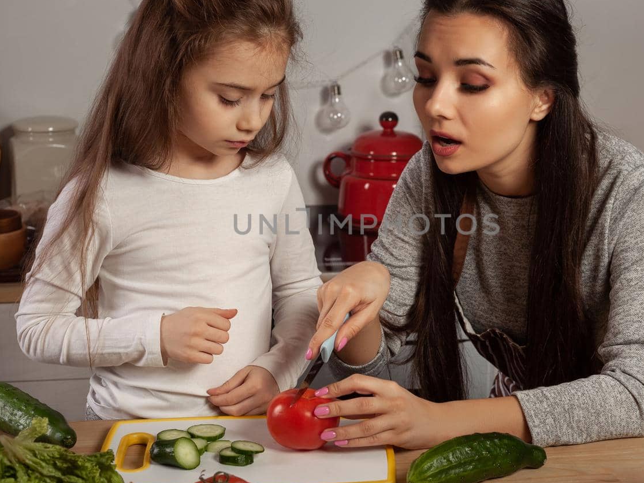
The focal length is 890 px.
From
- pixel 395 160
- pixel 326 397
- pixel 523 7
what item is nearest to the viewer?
pixel 326 397

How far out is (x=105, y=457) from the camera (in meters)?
0.88

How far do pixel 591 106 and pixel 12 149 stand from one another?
1682 mm

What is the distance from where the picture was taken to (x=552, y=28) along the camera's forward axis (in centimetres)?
135

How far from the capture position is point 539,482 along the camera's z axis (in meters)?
1.00

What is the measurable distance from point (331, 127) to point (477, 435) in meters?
1.68

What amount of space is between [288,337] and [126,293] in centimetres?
26

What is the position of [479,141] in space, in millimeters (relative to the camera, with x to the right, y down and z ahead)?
(235, -148, 1309)

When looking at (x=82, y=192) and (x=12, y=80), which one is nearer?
(x=82, y=192)

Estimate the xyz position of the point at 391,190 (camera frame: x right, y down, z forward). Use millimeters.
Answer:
(182, -133, 2296)

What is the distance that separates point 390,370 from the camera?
1992 millimetres

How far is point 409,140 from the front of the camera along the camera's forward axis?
2.31 metres

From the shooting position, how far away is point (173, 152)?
55.2 inches

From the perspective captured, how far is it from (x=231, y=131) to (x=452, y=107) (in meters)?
0.32

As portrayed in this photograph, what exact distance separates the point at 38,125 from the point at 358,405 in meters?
1.62

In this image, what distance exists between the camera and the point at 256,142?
151cm

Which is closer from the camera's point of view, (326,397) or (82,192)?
(326,397)

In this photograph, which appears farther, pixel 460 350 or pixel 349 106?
pixel 349 106

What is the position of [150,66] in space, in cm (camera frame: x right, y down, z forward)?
(-25, -25, 130)

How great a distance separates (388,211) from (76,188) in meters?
0.53

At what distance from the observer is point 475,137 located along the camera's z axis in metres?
1.30

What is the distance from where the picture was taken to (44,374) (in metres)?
2.20

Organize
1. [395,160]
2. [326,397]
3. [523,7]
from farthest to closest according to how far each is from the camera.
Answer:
[395,160] → [523,7] → [326,397]
